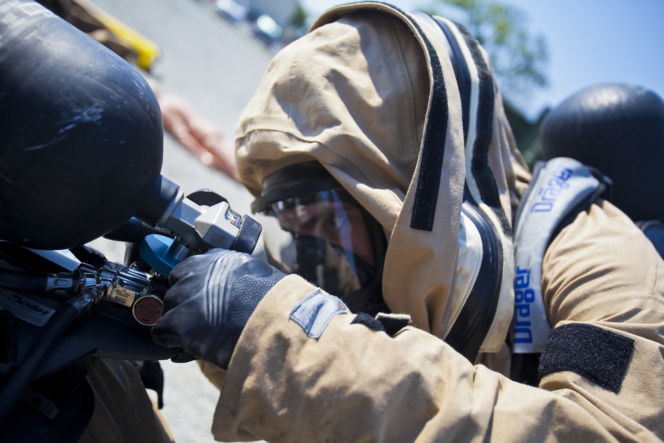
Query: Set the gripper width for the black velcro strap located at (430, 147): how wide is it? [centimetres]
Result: ~2.5 cm
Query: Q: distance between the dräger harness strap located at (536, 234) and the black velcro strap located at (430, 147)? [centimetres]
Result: ~22.1 cm
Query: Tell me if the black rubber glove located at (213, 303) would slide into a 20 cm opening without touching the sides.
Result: Yes
